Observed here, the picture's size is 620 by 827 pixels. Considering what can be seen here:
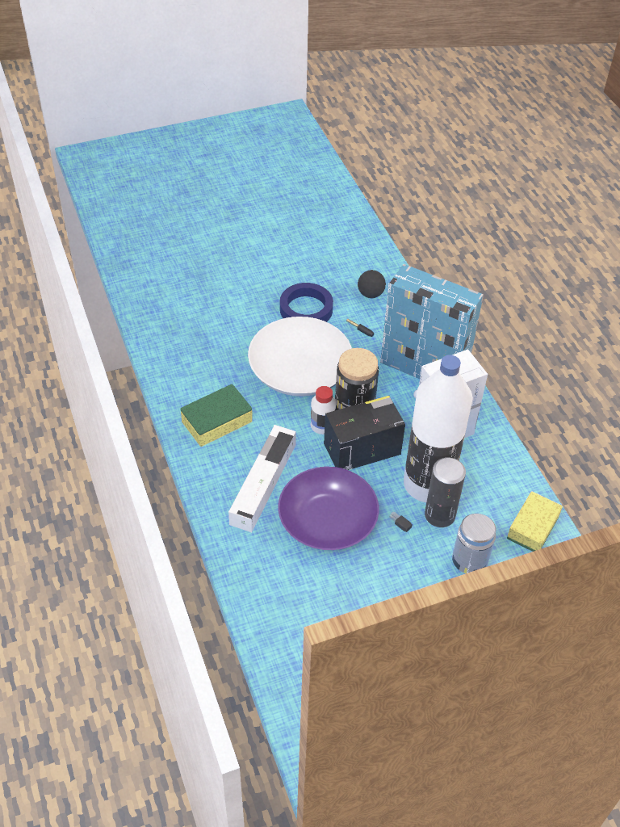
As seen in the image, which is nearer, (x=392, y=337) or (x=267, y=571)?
(x=267, y=571)

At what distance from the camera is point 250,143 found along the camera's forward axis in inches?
96.06

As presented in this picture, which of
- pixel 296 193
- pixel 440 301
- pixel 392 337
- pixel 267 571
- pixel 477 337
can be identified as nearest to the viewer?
pixel 267 571

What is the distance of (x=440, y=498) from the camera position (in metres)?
1.70

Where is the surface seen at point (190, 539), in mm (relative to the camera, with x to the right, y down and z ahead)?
(-306, 323, 2660)

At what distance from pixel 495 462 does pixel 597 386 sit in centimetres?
128.5

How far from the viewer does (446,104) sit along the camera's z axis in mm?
3914

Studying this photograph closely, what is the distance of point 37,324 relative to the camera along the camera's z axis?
3136 millimetres

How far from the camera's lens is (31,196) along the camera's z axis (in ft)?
5.86

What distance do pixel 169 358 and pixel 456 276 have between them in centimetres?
154.1

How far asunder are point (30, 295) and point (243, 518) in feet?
5.74

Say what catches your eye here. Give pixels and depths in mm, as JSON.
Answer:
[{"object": "sponge", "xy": [534, 522], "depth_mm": 1735}, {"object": "plug", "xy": [362, 328], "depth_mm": 2045}]

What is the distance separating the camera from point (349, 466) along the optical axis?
6.004 ft

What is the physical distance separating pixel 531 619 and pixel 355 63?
3.36 m

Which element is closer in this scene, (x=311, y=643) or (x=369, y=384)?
(x=311, y=643)

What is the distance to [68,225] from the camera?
2589 mm

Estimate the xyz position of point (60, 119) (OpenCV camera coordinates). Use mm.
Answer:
(-565, -666, 2365)

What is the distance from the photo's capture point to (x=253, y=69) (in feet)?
8.03
